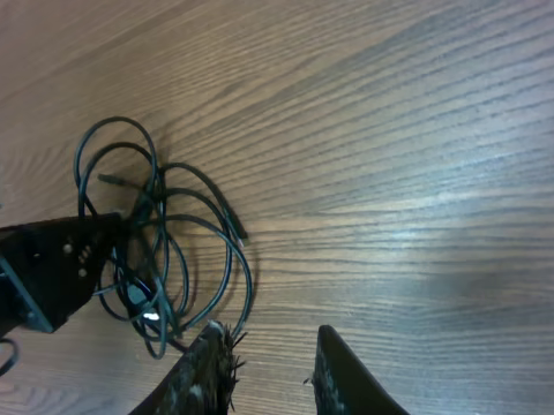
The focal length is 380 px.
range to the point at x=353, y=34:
10.8 in
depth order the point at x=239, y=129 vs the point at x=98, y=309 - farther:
the point at x=98, y=309
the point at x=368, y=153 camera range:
10.5 in
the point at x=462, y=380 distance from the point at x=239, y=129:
9.7 in
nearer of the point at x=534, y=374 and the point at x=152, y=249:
the point at x=534, y=374
